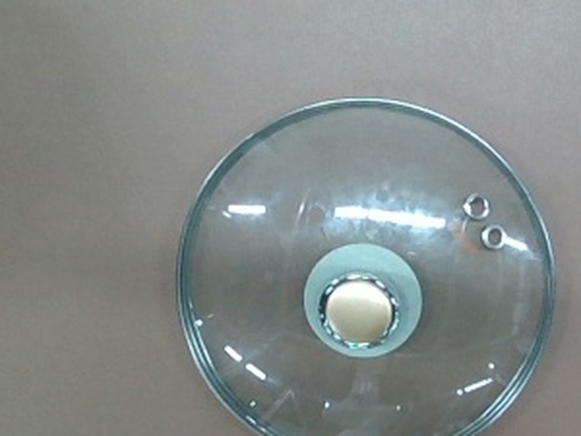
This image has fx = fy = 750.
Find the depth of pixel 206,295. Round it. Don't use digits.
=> Forty-nine centimetres
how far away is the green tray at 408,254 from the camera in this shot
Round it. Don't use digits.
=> Not in view
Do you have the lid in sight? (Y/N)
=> Y
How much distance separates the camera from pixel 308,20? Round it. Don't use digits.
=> Forty-six centimetres
